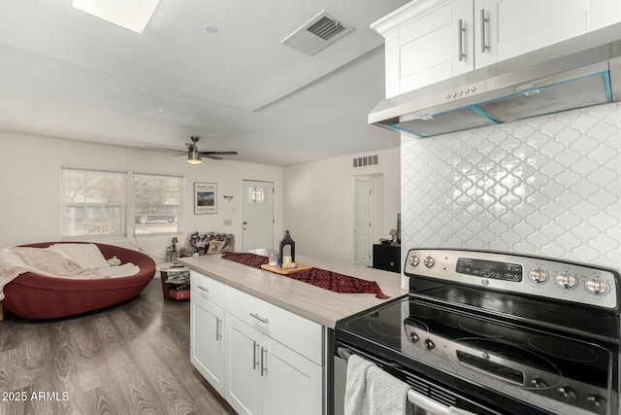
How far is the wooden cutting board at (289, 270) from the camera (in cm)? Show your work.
Edges: (261, 268), (312, 268)
Actual span ≈ 33.8 cm
Span in the image = 312 - 261 = 51 px
Focal length ≈ 300 px
Distance = focal length · actual span / span in the image = 300 · 33.8 / 51 = 198.8 cm
